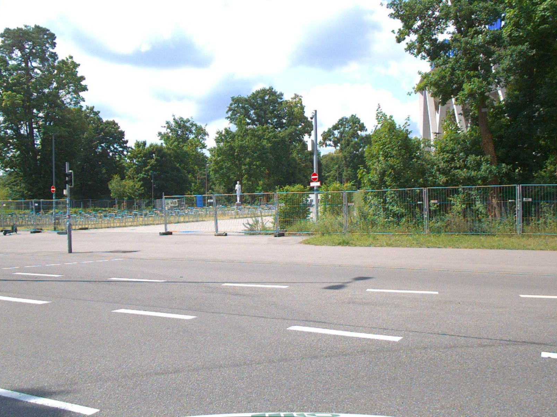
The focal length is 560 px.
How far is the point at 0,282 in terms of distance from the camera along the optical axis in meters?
11.4

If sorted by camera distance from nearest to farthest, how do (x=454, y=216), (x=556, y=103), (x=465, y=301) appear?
1. (x=465, y=301)
2. (x=454, y=216)
3. (x=556, y=103)

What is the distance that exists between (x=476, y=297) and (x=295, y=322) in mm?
3942

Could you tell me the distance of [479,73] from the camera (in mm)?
22644

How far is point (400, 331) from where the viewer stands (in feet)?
23.8

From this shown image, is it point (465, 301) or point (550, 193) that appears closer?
point (465, 301)

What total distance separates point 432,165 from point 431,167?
12cm

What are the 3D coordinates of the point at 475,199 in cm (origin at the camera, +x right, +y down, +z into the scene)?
(894, -39, 2577)

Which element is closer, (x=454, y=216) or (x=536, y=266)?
(x=536, y=266)

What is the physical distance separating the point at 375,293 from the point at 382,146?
16684 mm

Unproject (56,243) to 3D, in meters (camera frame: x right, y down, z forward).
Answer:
(-10.45, 1.59, 26.24)

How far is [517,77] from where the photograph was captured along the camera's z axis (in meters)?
25.6

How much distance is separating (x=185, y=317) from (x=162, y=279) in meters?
4.83

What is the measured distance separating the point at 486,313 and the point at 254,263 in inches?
354

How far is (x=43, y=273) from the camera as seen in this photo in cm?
1412

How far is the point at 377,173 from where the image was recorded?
25412 mm

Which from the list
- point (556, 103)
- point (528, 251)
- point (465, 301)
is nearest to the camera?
point (465, 301)

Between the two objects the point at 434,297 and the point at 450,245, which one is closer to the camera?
the point at 434,297

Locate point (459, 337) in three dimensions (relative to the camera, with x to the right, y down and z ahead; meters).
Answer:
(2.13, 1.45, 6.67)

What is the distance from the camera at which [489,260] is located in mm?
15976

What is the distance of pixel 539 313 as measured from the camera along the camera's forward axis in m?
8.38

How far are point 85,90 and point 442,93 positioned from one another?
183ft

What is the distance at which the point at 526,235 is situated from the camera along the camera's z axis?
21.3m
